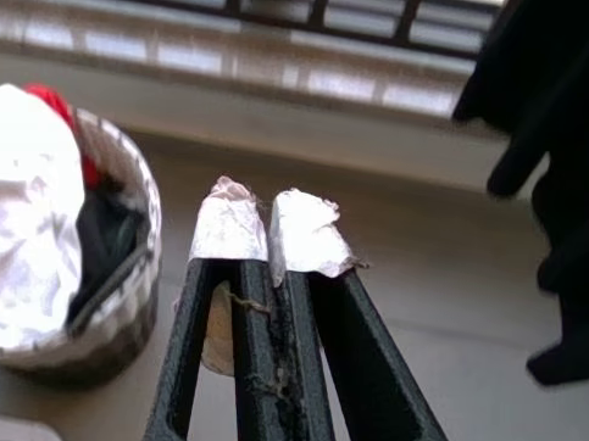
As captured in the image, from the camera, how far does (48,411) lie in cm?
116.0

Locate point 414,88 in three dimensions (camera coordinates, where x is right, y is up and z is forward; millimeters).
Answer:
(188, 212, 1305)

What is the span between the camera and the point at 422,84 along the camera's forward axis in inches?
51.36

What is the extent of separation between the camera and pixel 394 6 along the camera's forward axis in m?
1.310

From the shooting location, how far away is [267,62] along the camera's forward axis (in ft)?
4.303

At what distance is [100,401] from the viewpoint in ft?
3.849

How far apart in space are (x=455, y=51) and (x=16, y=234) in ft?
2.493

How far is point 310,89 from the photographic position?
1293mm

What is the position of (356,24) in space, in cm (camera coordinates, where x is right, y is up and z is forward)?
(9.6, 31.5, 130.1)

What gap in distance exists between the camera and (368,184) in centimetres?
142.6

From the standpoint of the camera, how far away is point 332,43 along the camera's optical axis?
130.7 centimetres

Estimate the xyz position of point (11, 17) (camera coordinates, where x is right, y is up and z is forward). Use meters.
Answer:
(-0.491, 0.353, 1.329)

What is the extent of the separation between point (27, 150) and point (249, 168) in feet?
1.881

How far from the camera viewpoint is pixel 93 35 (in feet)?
4.352

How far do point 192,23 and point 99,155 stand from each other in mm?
448

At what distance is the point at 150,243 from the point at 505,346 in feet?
2.227
